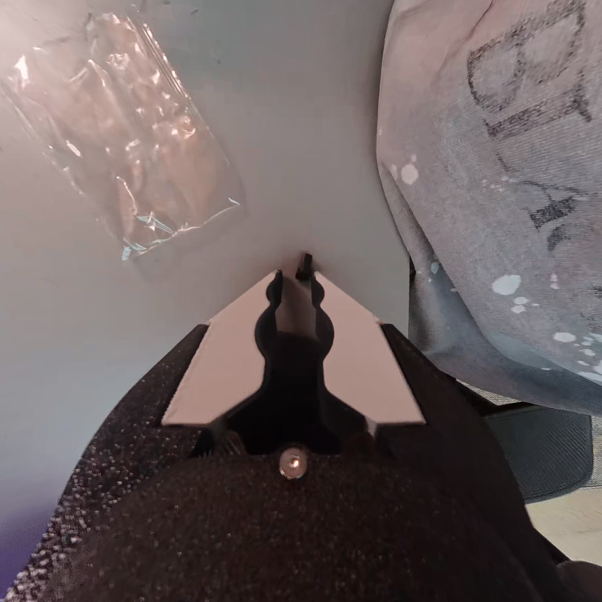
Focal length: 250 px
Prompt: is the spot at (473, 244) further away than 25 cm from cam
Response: no

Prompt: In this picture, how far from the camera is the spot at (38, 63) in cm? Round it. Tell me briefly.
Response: That's 14 cm.

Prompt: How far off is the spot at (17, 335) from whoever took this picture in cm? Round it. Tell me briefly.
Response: Maybe 14 cm.

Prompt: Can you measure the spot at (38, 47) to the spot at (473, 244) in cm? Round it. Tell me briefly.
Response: Best guess: 25 cm.

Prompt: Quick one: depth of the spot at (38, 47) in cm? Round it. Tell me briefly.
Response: Somewhere near 14 cm.

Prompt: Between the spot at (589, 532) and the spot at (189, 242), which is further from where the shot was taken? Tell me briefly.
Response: The spot at (589, 532) is deeper.

